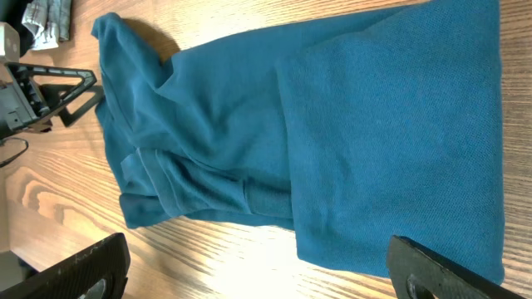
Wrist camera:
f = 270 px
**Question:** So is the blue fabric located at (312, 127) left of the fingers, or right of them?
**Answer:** Right for the blue fabric located at (312, 127).

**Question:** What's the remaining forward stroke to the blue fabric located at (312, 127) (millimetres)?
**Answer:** The blue fabric located at (312, 127) is 135 millimetres ahead.

